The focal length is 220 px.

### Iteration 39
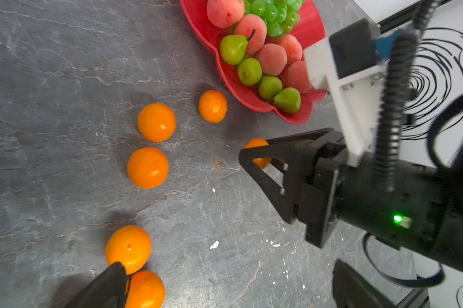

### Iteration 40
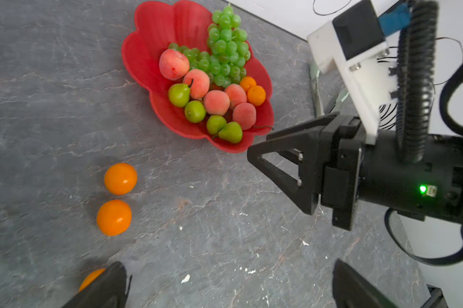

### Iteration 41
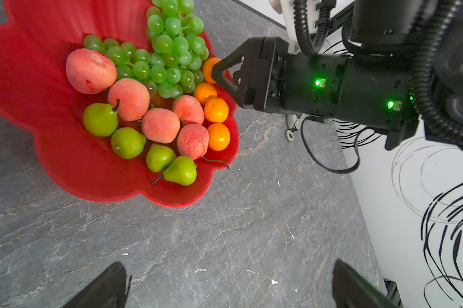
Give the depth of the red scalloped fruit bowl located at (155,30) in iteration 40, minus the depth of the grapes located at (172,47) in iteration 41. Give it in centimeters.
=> 8.2 centimeters
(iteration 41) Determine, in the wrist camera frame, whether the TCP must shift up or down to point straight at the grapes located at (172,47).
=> up
